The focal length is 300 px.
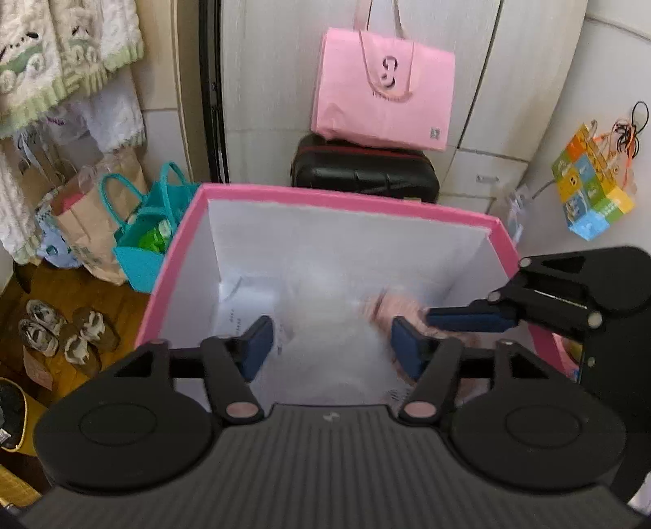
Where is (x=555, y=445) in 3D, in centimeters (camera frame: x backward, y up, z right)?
(-3.8, -3.8, 4.5)

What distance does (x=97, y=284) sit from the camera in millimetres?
922

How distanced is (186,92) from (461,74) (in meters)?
0.807

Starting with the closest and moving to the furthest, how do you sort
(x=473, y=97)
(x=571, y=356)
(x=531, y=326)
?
1. (x=531, y=326)
2. (x=571, y=356)
3. (x=473, y=97)

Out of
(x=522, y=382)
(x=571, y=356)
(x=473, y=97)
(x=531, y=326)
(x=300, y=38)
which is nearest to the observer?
(x=522, y=382)

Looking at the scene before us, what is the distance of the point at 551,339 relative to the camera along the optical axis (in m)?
0.130

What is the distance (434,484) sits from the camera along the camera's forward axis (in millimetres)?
36

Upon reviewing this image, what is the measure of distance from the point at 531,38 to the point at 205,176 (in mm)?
1181

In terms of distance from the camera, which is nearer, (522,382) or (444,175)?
(522,382)

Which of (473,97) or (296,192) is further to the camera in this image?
(473,97)

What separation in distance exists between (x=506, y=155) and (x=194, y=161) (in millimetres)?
1082

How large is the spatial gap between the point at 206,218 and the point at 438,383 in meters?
0.162

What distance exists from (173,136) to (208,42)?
53.2cm

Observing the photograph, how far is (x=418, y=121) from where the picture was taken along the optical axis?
0.629 metres

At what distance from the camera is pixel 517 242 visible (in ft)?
3.087

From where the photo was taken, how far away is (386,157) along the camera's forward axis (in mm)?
688

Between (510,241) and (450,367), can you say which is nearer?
(450,367)

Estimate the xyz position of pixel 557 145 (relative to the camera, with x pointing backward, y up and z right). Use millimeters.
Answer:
(-760, 359, 770)

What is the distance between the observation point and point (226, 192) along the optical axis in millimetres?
173

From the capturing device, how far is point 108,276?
74.8cm

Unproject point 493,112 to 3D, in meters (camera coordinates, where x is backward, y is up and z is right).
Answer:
(-0.756, 0.426, 0.503)

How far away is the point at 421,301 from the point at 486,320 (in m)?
0.117

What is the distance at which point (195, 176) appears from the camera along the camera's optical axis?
978 mm
